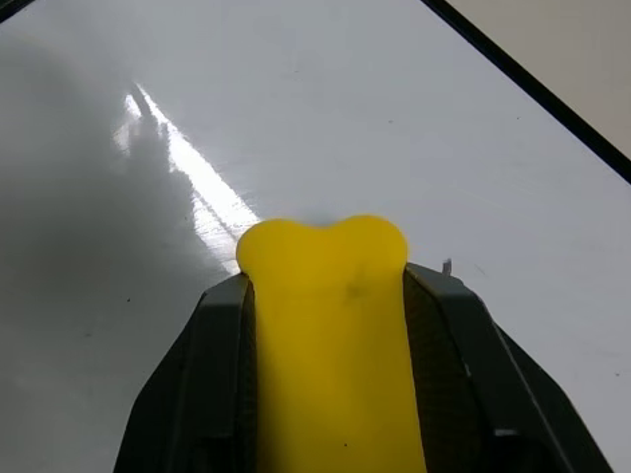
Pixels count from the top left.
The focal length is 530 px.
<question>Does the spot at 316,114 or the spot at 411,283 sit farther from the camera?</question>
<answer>The spot at 316,114, by depth.</answer>
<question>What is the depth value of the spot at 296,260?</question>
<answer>0.099 metres.</answer>
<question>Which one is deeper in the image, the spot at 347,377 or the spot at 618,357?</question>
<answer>I think the spot at 618,357.</answer>
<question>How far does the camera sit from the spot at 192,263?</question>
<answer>0.117 metres from the camera.</answer>
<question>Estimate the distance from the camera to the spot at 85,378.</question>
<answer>About 0.107 metres.</answer>
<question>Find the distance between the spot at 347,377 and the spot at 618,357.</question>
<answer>Approximately 0.065 metres.</answer>
